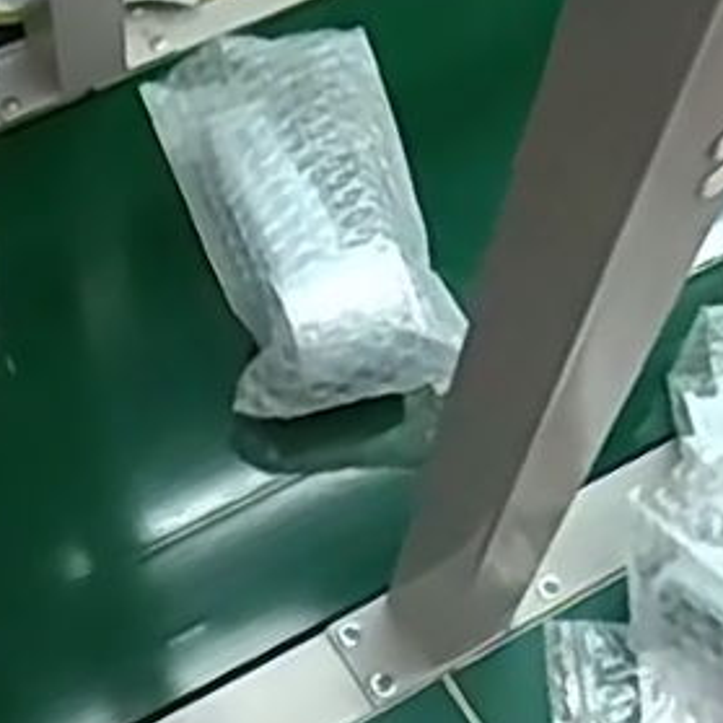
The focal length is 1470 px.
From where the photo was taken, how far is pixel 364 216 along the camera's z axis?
0.648 meters

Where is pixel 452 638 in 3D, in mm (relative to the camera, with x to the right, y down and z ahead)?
(37, 113, 599)

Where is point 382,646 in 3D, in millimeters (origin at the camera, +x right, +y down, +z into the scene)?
(9, 117, 601)

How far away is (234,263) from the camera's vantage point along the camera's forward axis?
0.654 meters

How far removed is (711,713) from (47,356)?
0.473 metres

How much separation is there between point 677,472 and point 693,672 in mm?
80

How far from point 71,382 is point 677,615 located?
0.463 metres

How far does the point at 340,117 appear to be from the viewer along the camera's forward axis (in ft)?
2.266

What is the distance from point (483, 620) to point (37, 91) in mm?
344

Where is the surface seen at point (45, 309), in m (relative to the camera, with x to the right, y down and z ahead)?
(-0.189, -0.031, 0.874)

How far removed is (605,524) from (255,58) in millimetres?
278

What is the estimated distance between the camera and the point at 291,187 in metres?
0.665

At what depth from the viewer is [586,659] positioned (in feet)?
1.993

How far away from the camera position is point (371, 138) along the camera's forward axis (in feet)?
2.254

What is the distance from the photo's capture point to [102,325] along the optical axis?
911 mm

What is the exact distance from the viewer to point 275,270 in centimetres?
63.7

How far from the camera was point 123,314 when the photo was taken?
0.916 m

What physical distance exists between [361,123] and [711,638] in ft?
0.925
